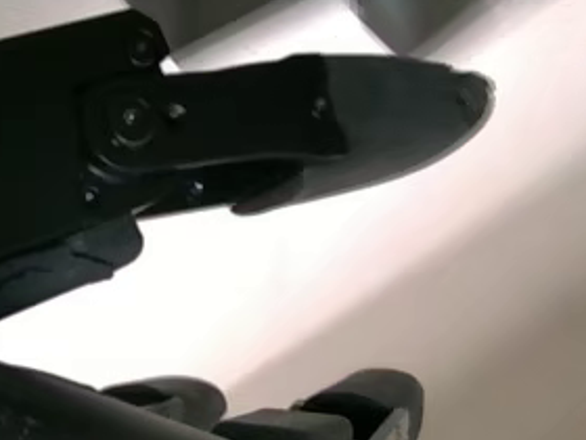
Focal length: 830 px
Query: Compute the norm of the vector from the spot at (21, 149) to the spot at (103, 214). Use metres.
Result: 0.011 metres or so.
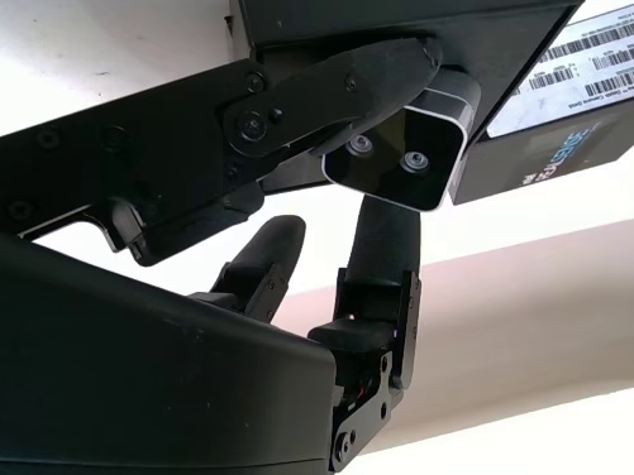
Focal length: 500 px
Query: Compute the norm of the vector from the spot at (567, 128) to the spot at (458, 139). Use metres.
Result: 0.100 metres or so.
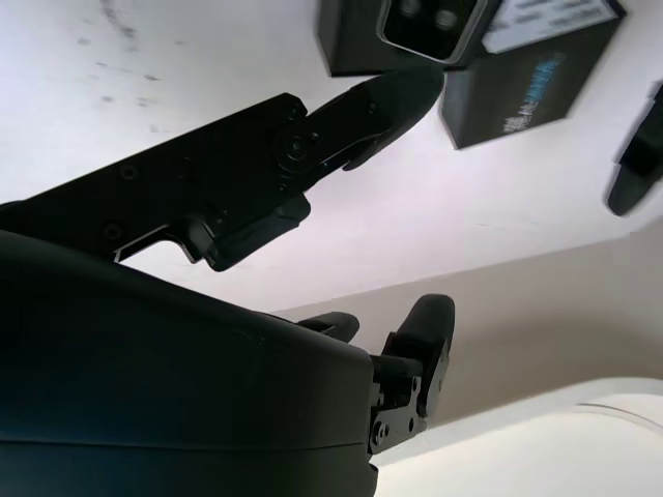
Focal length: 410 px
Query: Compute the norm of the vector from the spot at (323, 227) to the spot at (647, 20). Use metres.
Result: 0.330 metres or so.
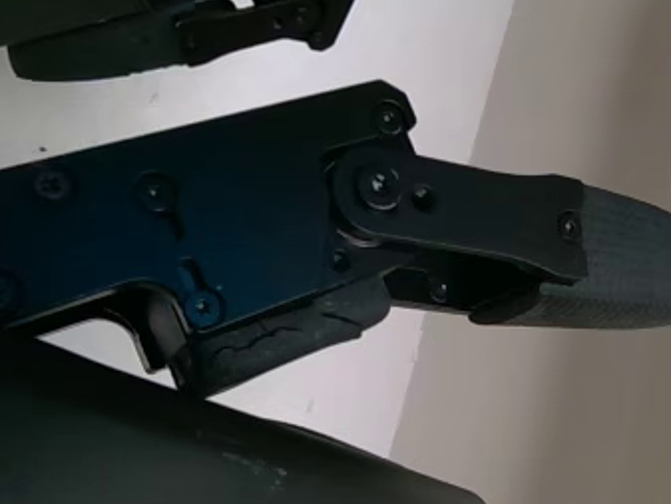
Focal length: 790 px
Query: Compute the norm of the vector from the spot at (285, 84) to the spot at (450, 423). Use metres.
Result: 0.276 metres or so.
